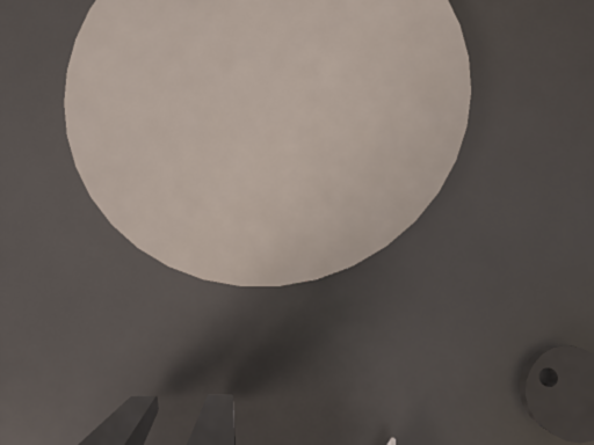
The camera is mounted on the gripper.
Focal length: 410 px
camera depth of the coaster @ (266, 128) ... 9.9 centimetres.
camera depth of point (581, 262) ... 9.3 centimetres.
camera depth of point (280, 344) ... 9.4 centimetres.
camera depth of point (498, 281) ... 9.4 centimetres.
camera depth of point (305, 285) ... 9.6 centimetres.
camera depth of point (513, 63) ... 10.2 centimetres.
